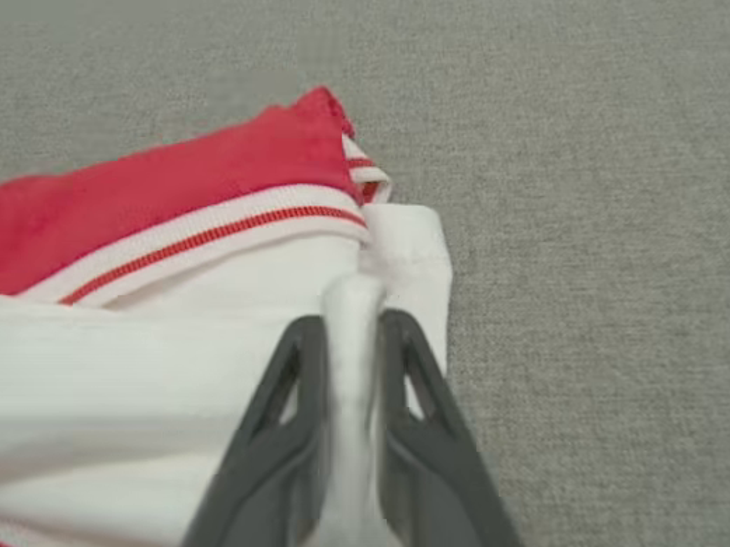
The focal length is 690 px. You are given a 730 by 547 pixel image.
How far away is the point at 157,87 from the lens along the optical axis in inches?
9.89

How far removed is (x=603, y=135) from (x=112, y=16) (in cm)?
23.2

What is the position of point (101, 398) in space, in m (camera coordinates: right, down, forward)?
(-0.046, 0.021, 0.120)

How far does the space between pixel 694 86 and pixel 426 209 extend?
10.6cm

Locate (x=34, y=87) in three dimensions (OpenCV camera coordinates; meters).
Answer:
(-0.131, -0.074, 0.264)

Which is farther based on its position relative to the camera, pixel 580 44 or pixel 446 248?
pixel 580 44

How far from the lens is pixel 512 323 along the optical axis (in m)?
0.164

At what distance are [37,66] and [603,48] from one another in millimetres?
226

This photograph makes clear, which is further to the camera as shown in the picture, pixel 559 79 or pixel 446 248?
pixel 559 79

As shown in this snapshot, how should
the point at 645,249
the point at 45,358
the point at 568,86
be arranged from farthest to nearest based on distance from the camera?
the point at 568,86, the point at 645,249, the point at 45,358

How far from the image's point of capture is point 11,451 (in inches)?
4.70

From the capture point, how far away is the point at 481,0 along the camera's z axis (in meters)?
0.279

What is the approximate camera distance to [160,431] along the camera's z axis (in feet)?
0.391

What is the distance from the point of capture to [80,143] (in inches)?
9.03

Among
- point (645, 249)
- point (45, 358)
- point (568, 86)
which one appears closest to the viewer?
point (45, 358)

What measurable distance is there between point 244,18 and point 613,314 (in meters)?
0.206

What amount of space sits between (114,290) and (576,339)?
10.2 cm

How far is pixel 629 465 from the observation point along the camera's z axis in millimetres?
142

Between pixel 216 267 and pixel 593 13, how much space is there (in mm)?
195

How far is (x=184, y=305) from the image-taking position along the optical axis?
13.9cm

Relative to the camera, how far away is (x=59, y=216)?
0.540 ft

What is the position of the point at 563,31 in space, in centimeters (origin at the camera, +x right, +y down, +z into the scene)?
(7.4, -9.0, 25.5)

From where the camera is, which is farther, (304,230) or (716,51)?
(716,51)
